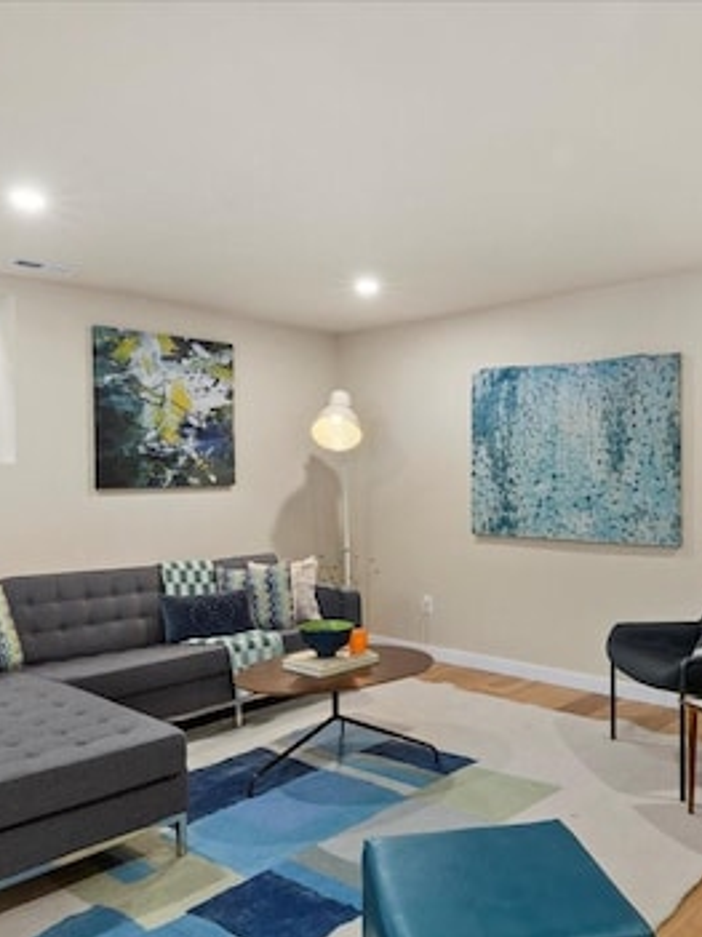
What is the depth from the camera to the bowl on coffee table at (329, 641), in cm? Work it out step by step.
Edges: (299, 632), (352, 632)
Real size across the line of sight ≈ 23.3 cm
Size in the image = 352 − 299 = 53 px
Focal length ≈ 780 px
Depth = focal length × real size / size in the image = 780 × 23.3 / 53 = 342.9 cm
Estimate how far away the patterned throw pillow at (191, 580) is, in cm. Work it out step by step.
Edges: (160, 580), (221, 573)
Real size across the line of sight ≈ 34.4 cm
Size in the image = √((221 − 160)² + (580 − 573)²) = 61 px
Depth = focal length × real size / size in the image = 780 × 34.4 / 61 = 439.9 cm
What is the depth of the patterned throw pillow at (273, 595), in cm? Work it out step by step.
Edges: (267, 562), (274, 628)
Real size across the line of sight ≈ 38.1 cm
Size in the image = √((274 − 267)² + (628 − 562)²) = 66 px
Depth = focal length × real size / size in the image = 780 × 38.1 / 66 = 450.3 cm
